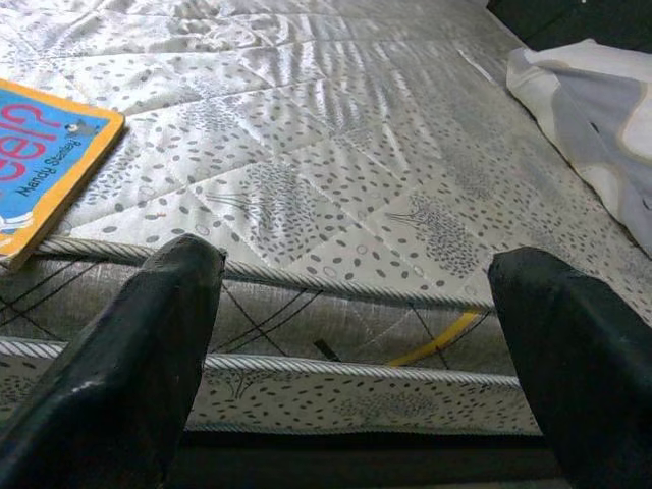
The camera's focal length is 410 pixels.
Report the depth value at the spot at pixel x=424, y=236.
38.1cm
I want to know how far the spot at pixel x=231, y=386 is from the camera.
32.4cm
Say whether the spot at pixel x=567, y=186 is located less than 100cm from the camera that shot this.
Yes
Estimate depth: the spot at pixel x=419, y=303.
32.5cm
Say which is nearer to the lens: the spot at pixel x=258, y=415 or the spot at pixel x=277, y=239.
The spot at pixel x=277, y=239
